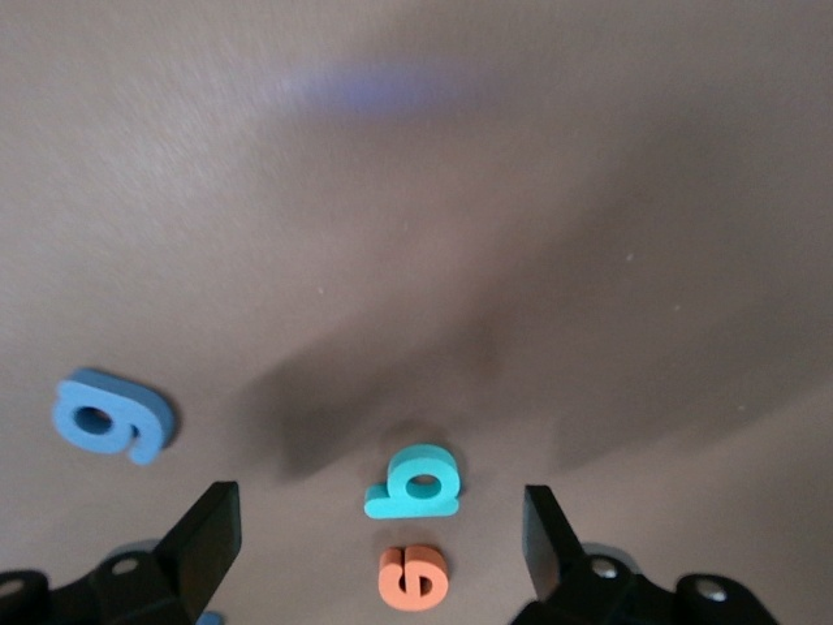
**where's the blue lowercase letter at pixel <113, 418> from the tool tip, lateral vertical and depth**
Left 0.08 m; up 0.03 m; back 0.01 m.

